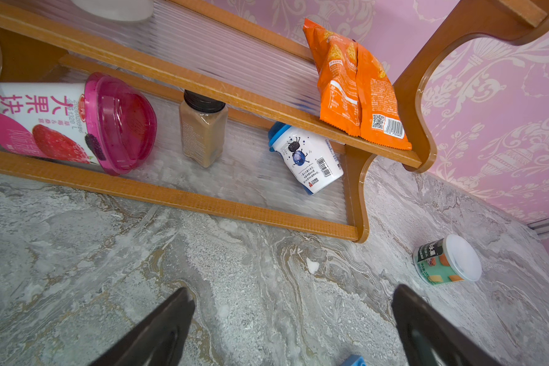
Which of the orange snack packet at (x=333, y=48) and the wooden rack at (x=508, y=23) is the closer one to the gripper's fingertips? The orange snack packet
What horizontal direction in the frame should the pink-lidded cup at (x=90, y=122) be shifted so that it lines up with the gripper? Right
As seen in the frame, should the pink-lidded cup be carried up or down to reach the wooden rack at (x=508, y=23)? Up
